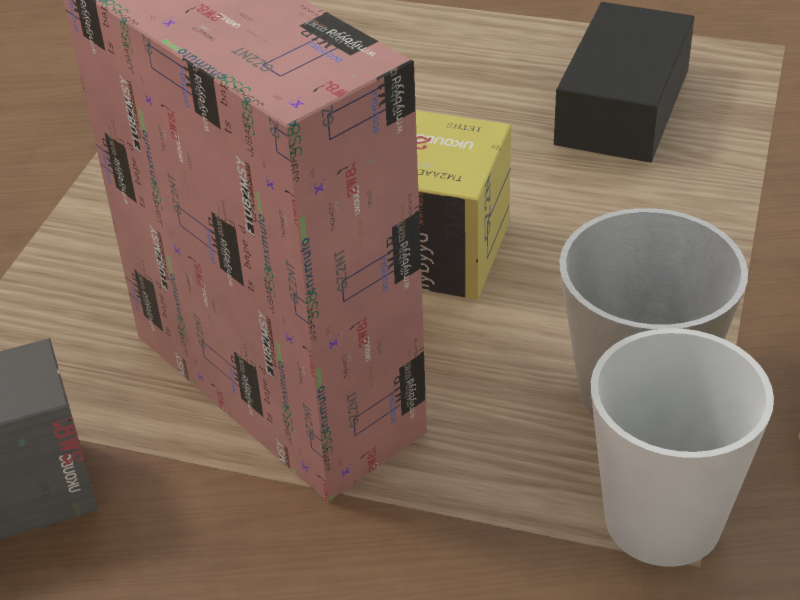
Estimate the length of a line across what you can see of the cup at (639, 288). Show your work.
Physical size: about 8.6 cm
Endpoints: (569, 330), (728, 237)
Apparent size = sqrt((728 - 569)^2 + (330 - 237)^2) = 184 px
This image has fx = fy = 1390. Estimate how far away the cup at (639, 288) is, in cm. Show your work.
Depth = focal length * physical size / apparent size = 1390 * 8.6 / 184 = 65.0 cm
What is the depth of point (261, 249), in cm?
56.5
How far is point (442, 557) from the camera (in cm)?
61.6
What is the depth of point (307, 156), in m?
0.516
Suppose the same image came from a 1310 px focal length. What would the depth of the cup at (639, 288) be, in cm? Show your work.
Depth = focal length * physical size / apparent size = 1310 * 8.6 / 184 = 61.2 cm
